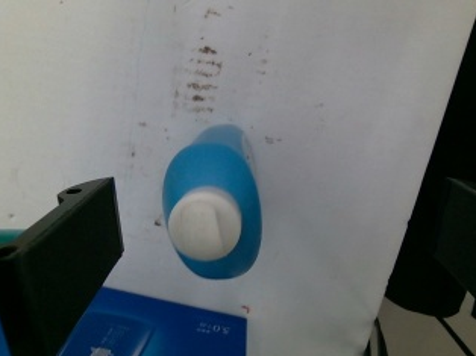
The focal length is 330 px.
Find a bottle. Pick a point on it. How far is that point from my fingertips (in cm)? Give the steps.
Where the fingertips would meet: pixel (276, 187), depth ≈ 11.2 cm
Bottle: pixel (209, 190), depth ≈ 15.2 cm
Ahead = object depth - fingertip depth = 15.2 - 11.2 = 4.0 cm
Right of the fingertips ≈ -2.7 cm
Down from the fingertips ≈ 0.2 cm
Total distance = √(ahead² + right² + down²) = √(4.0² + (-2.7)² + 0.2²) = 4.8 cm
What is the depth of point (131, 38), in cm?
31.0
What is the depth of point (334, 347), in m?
0.379
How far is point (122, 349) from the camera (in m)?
0.290
